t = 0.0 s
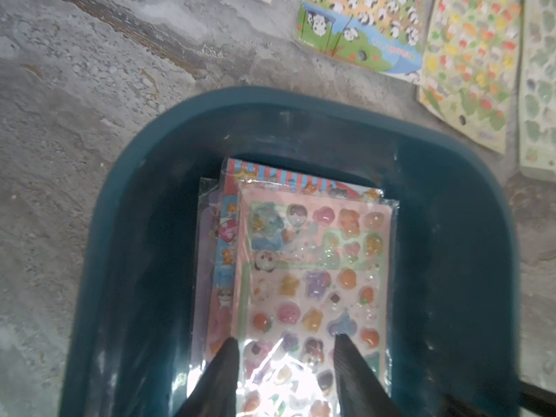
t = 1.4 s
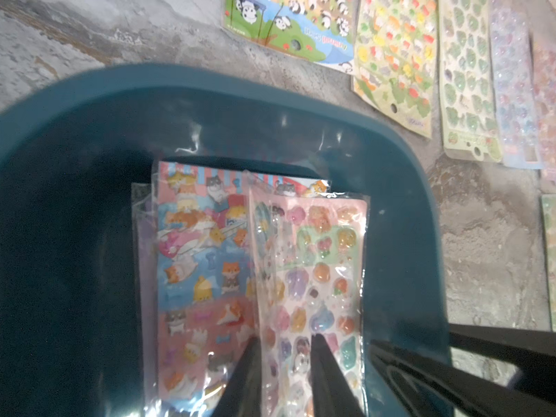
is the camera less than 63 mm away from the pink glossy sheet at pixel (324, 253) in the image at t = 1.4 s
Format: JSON {"result": false}
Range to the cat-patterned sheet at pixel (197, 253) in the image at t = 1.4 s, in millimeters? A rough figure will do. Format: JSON {"result_mm": 102}
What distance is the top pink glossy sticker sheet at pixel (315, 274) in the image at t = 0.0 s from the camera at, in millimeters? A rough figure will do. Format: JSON {"result_mm": 117}
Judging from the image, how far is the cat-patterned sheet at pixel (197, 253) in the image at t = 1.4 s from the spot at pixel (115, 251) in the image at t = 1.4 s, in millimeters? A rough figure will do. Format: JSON {"result_mm": 42}
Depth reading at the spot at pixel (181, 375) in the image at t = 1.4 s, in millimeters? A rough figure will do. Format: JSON {"result_mm": 96}
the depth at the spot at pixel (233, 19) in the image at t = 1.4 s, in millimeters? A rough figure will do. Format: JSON {"result_mm": 146}
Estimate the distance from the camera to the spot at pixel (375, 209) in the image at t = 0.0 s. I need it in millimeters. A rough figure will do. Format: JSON {"result_mm": 128}
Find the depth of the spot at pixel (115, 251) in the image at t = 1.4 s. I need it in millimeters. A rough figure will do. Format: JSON {"result_mm": 111}
